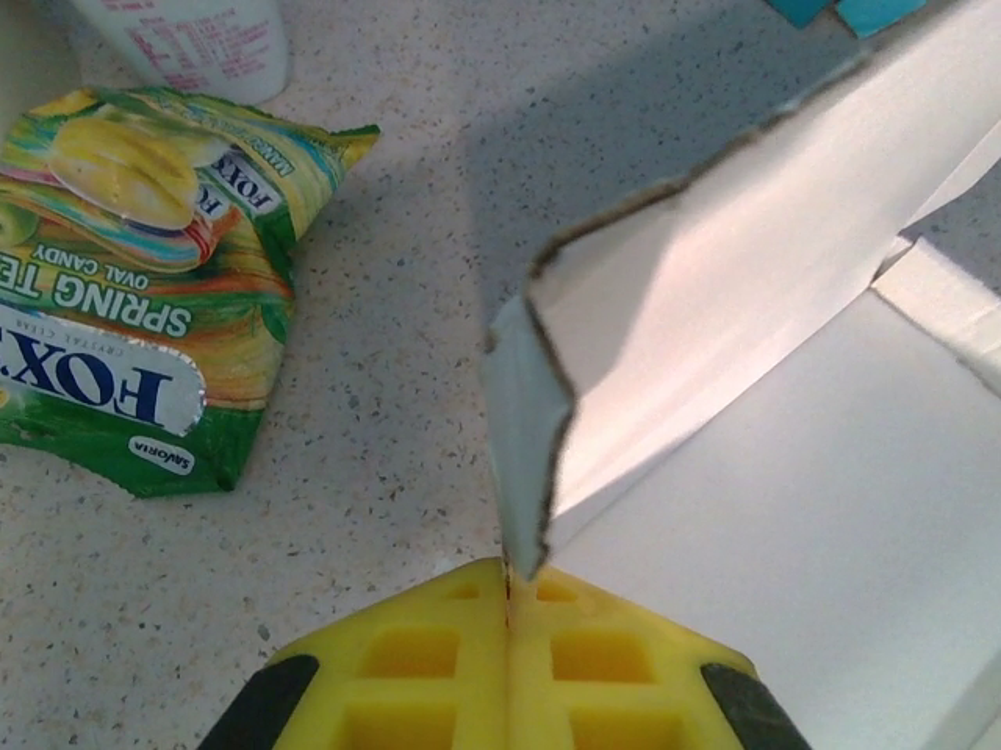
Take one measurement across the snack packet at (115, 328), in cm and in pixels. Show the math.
True size ≈ 14.7 cm
Endpoints: (65, 456), (207, 98)
Size in the image = √((207 - 65)² + (456 - 98)²) = 385 px
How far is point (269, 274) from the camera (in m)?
0.218
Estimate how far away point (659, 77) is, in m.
0.293
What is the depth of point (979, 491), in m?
0.224
